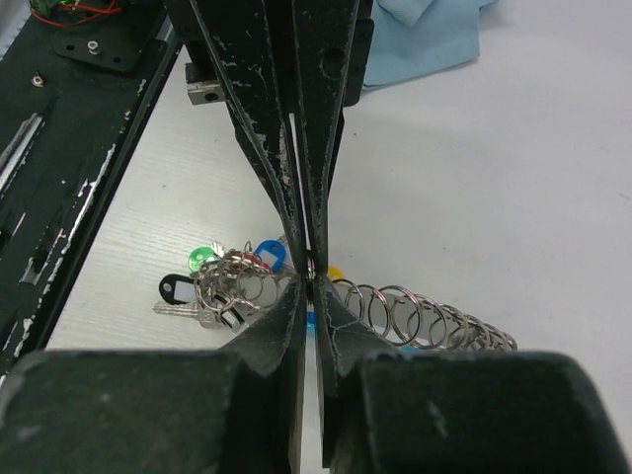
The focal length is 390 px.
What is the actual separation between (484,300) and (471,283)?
0.054 feet

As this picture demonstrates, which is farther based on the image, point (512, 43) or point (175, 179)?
point (512, 43)

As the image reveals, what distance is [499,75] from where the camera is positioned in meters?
0.40

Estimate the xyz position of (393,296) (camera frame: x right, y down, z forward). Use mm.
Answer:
(59, 44, 294)

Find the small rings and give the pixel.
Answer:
(415, 314)

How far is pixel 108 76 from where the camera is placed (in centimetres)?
32.8

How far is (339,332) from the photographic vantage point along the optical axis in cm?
9.0

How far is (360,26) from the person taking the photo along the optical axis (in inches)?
5.47

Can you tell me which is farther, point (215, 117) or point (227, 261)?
point (215, 117)

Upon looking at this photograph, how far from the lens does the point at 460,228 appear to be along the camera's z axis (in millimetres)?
328

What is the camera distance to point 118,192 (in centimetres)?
29.7

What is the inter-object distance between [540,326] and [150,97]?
0.38 meters

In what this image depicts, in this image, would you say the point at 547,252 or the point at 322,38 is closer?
the point at 322,38

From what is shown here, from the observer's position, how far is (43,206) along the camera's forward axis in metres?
0.28

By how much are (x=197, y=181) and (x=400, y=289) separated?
181 mm

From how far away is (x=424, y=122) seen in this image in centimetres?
36.2

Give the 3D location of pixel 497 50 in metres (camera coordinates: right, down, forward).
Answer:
(0.195, -0.202, 0.410)

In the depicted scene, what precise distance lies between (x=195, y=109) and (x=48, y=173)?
12.4 centimetres
